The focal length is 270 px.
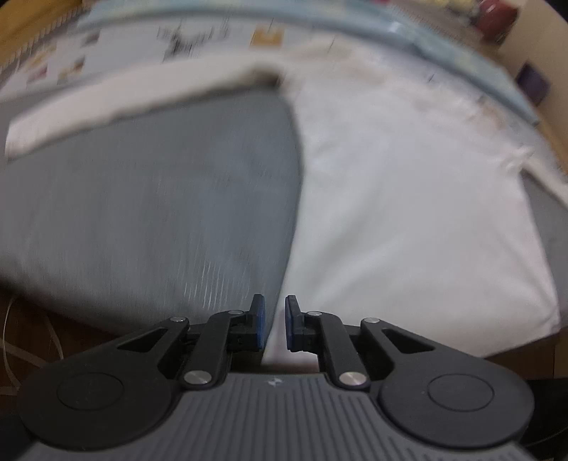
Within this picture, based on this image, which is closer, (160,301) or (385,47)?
(160,301)

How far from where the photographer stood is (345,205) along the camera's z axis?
262mm

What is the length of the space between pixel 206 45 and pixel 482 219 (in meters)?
0.559

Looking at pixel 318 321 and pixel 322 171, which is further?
pixel 322 171

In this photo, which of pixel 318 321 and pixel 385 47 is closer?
pixel 318 321

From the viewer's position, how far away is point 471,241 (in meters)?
0.276

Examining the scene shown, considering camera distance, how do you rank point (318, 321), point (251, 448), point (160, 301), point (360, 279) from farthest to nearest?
point (360, 279) → point (160, 301) → point (318, 321) → point (251, 448)

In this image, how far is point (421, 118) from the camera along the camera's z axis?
0.386m

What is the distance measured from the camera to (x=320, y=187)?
0.269 metres

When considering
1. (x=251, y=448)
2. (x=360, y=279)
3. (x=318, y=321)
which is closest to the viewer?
(x=251, y=448)

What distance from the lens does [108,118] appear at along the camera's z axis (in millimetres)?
277

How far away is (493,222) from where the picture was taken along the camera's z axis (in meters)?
0.303

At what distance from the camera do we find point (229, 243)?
0.227 m

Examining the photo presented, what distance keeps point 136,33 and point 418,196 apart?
26.46 inches

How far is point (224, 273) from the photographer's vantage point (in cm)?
21.4

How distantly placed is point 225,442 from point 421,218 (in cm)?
30.2

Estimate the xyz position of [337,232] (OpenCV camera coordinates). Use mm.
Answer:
(58, -4, 247)

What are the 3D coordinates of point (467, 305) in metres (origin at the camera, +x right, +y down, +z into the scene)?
(0.217, 0.079, 0.235)

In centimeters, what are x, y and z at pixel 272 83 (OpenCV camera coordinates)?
(-0.7, -23.1, 35.1)

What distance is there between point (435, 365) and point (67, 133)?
430 millimetres

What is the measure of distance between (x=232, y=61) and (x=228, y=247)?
0.341 metres

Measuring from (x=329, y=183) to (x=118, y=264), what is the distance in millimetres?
222

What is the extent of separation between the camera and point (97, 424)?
0.035 meters
